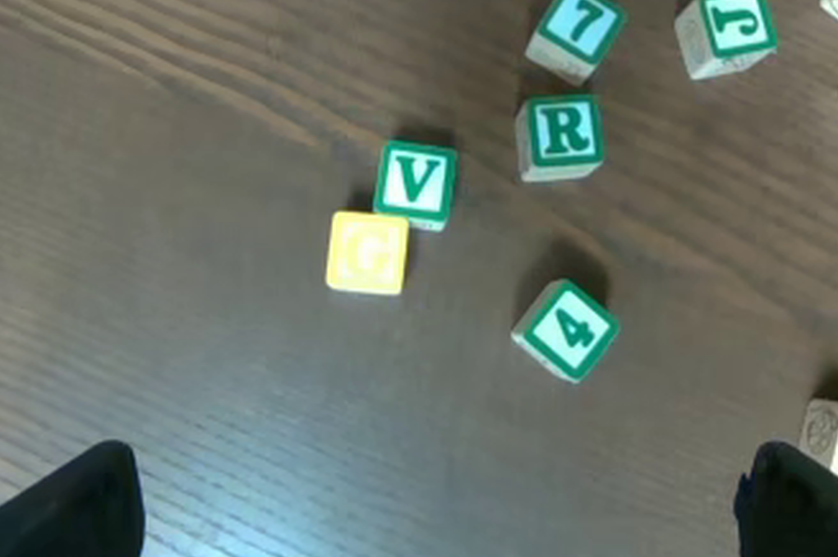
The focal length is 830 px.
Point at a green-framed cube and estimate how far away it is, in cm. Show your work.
Pixel: (415, 192)
Opposite edges: (409, 222), (422, 144)
Span in the image = sqrt((422 - 409)**2 + (222 - 144)**2) = 79 px
Actual span ~ 3.2 cm
Depth = focal length * actual span / span in the image = 830 * 3.2 / 79 = 33.6 cm
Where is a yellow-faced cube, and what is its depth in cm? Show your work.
Pixel: (369, 236)
Opposite edges: (363, 293), (371, 217)
Span in the image = sqrt((371 - 363)**2 + (293 - 217)**2) = 76 px
Actual span ~ 3.0 cm
Depth = focal length * actual span / span in the image = 830 * 3.0 / 76 = 32.8 cm
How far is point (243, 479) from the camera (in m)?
0.344
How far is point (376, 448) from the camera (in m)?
0.349
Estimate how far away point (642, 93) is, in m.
0.380
